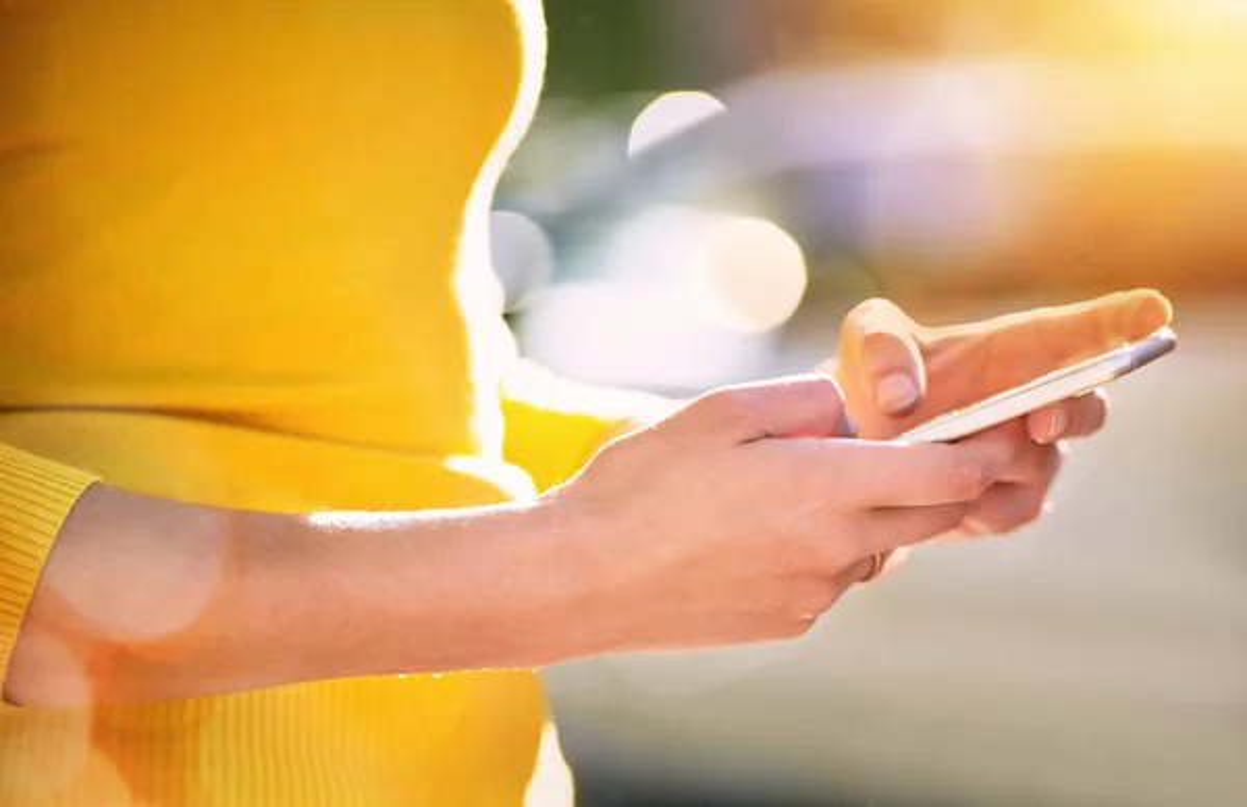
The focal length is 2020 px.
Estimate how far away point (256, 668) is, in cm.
64.8
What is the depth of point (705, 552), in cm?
66.5
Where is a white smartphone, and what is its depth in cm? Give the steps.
Location: (1044, 392)
Opposite edges: (896, 439), (1177, 340)
Span in pixels = sqrt((1177 - 896)**2 + (439 - 340)**2) = 298 px
True span ~ 10.3 cm
Depth = focal length * true span / span in pixels = 2020 * 10.3 / 298 = 69.8 cm
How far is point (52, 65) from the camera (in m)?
0.700
